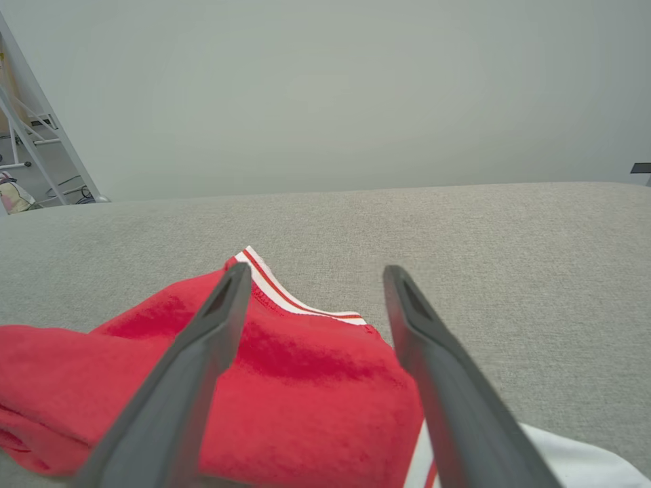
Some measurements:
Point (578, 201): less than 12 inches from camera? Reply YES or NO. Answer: NO.
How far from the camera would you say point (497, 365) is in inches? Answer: That's 9.2 inches.
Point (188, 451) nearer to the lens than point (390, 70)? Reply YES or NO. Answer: YES.
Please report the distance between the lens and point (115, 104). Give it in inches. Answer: About 26.0 inches from the camera.
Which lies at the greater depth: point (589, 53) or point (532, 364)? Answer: That's point (589, 53).
